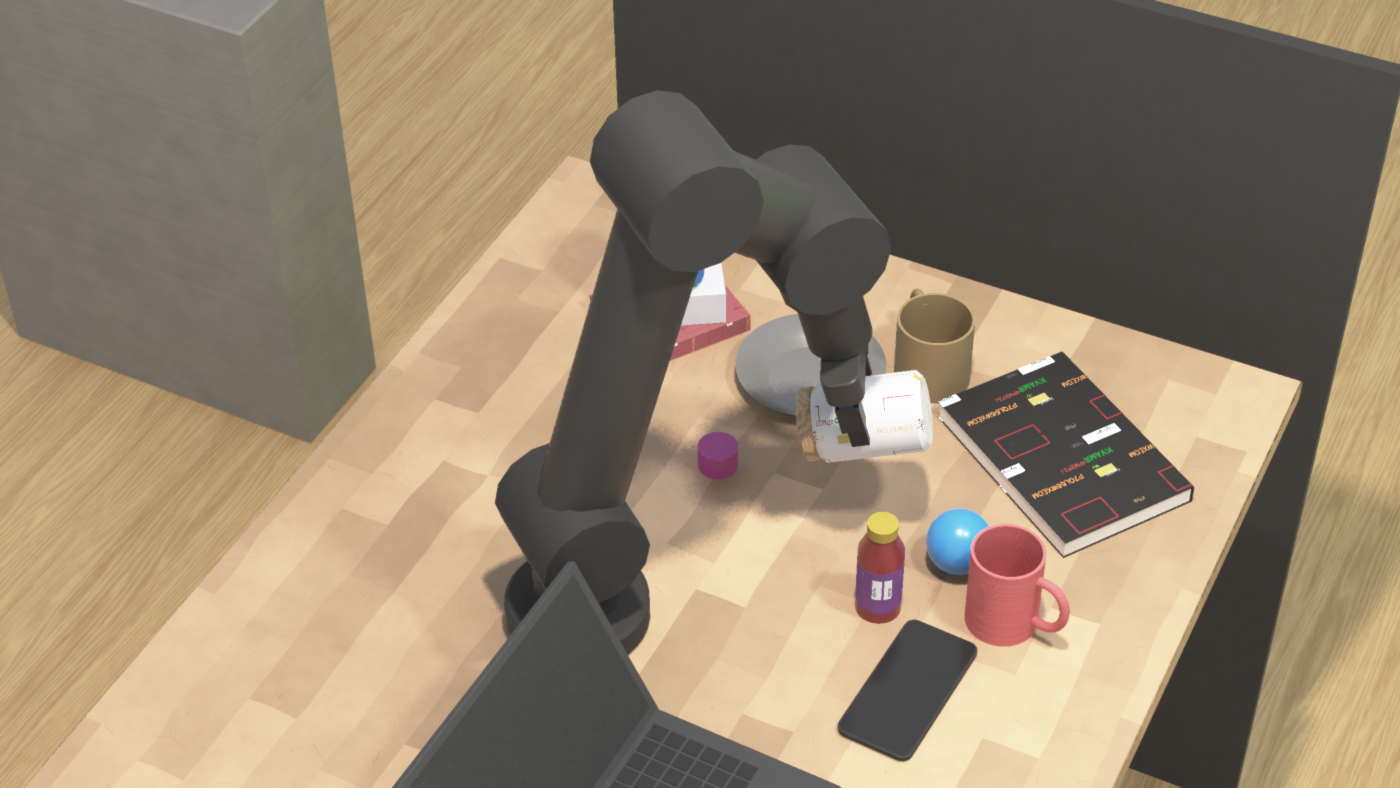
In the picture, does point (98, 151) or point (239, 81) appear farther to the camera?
point (98, 151)

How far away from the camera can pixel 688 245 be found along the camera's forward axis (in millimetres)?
2062

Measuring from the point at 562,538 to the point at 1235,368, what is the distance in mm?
843

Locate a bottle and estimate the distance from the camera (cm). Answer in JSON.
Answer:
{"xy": [880, 570], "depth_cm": 234.4}

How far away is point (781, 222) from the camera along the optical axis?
213.9 cm

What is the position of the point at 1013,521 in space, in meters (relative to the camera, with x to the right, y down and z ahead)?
(0.323, 0.131, 2.496)

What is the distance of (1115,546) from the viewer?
2469 mm

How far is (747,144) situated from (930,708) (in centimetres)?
93.4

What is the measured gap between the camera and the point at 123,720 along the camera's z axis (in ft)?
7.62

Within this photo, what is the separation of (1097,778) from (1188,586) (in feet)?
0.87

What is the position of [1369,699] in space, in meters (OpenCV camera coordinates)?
(0.971, 0.443, 3.516)

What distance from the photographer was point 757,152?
3001 mm

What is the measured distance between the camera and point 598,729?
224.2 centimetres

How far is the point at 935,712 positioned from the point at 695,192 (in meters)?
0.59

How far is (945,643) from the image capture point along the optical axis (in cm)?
236.8

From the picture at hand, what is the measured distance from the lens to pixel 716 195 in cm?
204.0

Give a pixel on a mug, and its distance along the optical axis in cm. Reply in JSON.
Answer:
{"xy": [1009, 587], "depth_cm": 231.5}

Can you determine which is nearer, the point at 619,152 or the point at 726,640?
the point at 619,152

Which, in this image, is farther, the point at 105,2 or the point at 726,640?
the point at 105,2
